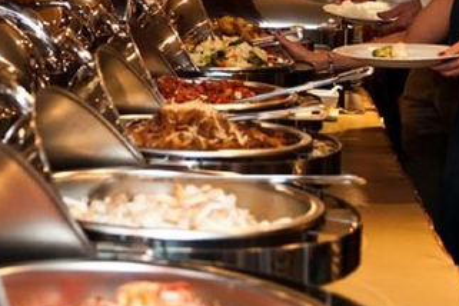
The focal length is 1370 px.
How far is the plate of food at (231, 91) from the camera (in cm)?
291.2
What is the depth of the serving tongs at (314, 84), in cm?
272.1
